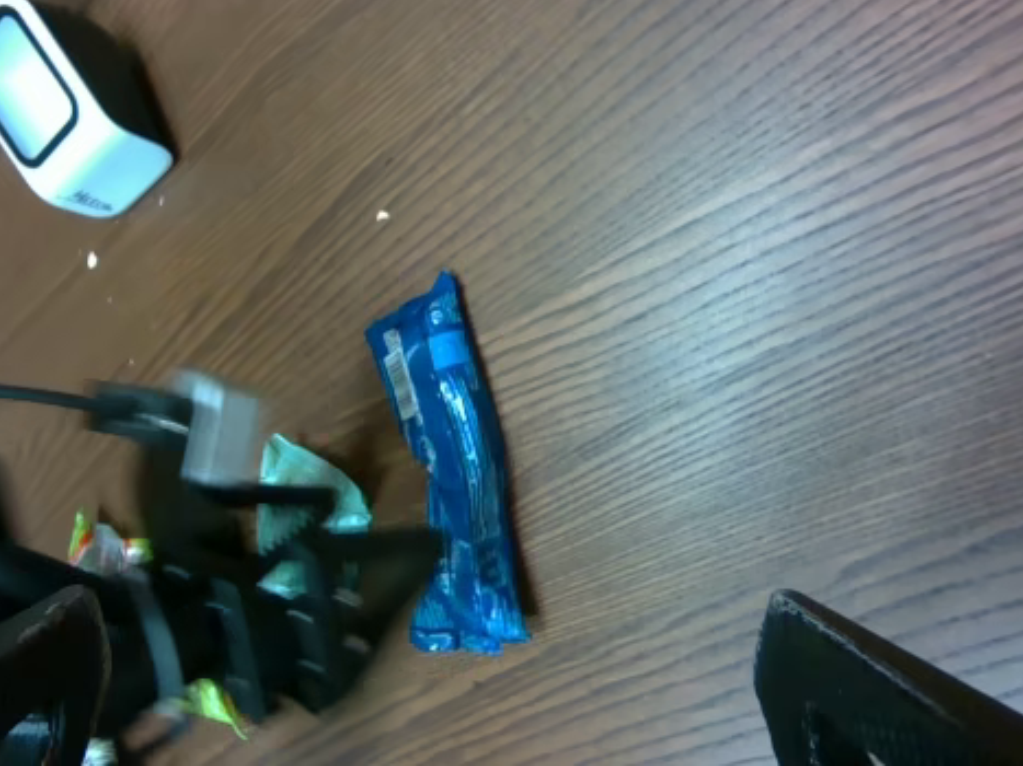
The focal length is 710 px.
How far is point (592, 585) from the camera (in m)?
0.357
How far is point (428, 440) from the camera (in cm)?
36.8
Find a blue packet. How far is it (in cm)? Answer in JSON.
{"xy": [417, 338], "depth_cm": 37.3}
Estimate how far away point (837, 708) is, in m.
0.077
